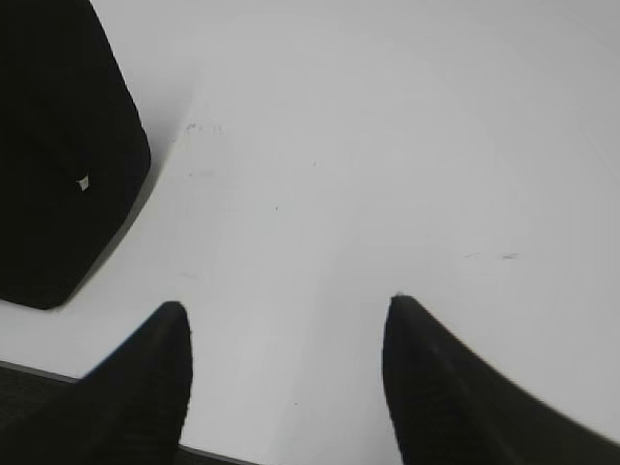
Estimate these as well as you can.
how much further does the gripper need to advance to be level with the bag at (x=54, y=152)
(A) 0.222 meters (B) 0.433 meters (C) 0.114 meters
(A) 0.222 meters

Checking alignment with the bag: does the arm go left or right?
(A) left (B) right
(A) left

